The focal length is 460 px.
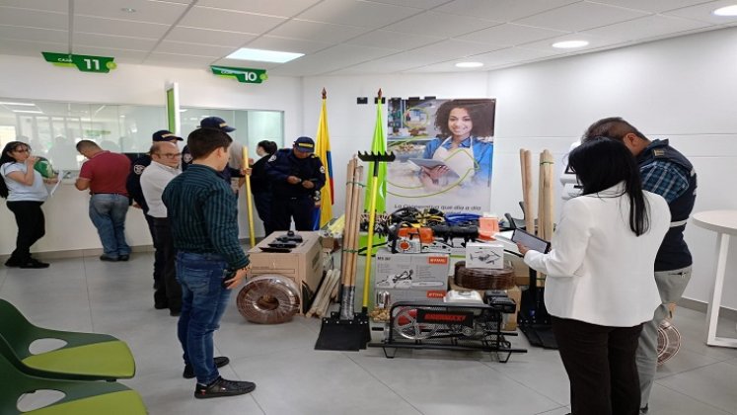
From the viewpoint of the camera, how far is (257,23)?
402cm

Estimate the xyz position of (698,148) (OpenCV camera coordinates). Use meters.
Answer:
(3.10, -0.55, 4.35)

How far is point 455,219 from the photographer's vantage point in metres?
5.15

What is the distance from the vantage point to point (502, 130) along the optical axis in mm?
6625

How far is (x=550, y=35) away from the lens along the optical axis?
4.44 meters

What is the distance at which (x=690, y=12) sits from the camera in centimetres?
359

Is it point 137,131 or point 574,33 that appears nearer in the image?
point 574,33

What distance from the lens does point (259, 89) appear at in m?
6.99

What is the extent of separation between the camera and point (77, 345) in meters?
2.27

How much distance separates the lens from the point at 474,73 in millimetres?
6805

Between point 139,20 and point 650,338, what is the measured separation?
4.39 metres

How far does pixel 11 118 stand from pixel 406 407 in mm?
6014

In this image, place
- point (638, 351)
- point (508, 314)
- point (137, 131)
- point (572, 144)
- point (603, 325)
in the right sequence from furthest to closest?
point (137, 131), point (572, 144), point (508, 314), point (638, 351), point (603, 325)

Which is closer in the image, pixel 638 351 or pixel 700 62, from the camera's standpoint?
pixel 638 351

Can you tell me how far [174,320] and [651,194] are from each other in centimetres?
366

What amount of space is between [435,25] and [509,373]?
291 cm

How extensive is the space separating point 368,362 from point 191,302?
1.31 meters

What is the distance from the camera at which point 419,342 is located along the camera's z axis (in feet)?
10.9

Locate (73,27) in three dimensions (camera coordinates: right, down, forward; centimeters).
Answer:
(-268, -164, 420)

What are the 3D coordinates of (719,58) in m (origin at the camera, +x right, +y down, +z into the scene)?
(3.14, -1.33, 4.14)

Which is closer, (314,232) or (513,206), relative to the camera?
(314,232)

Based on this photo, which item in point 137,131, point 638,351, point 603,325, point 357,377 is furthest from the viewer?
point 137,131

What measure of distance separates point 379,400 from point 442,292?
4.03 feet
